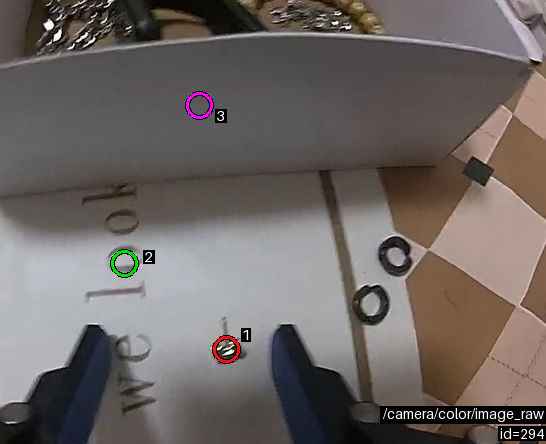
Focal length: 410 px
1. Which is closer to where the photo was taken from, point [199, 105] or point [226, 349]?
Point [199, 105] is nearer.
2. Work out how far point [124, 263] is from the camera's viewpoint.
It's 12.9 cm away.
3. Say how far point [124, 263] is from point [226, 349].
It's about 4.4 cm.
